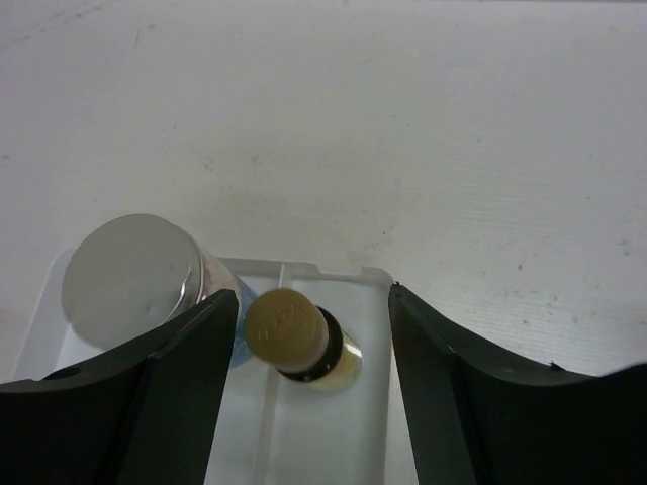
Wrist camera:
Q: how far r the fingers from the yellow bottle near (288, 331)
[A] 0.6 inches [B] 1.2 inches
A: [A] 0.6 inches
